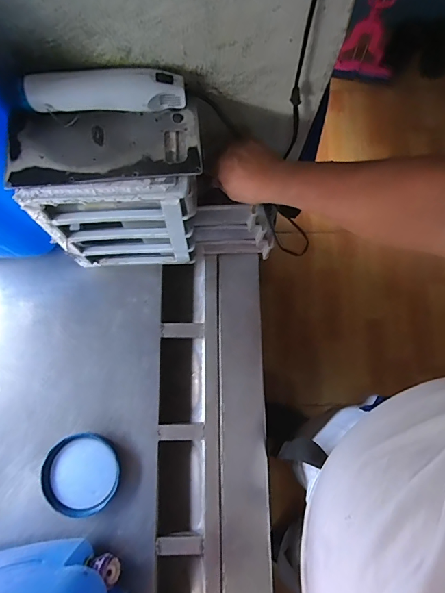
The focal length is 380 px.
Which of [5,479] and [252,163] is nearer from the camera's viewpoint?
[252,163]

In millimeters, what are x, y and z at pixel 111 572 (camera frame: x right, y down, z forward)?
(-165, 410, 569)

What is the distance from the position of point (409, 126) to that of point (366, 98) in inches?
9.23

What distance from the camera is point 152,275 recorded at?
28.37 inches

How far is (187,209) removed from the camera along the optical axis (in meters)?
0.52

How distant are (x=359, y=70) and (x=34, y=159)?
1583mm

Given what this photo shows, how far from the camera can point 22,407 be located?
0.67 m

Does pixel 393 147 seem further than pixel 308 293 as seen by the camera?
Yes

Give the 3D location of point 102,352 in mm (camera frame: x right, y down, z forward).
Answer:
(-216, 100, 687)

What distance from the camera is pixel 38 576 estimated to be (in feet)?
1.58

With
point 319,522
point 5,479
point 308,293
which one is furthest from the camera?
point 308,293

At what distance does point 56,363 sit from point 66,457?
0.16m

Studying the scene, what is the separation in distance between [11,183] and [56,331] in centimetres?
29.9

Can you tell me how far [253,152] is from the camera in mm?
504

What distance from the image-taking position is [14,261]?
734 mm

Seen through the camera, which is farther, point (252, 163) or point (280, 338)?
point (280, 338)

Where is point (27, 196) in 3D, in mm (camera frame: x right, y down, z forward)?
(-244, -125, 477)

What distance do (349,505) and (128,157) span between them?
17.64 inches

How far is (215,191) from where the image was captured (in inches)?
23.12

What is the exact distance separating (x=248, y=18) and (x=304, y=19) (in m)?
0.06

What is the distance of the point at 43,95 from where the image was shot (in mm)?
465

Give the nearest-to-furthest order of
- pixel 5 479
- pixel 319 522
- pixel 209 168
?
1. pixel 319 522
2. pixel 209 168
3. pixel 5 479

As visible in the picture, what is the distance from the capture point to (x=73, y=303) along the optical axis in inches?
27.90
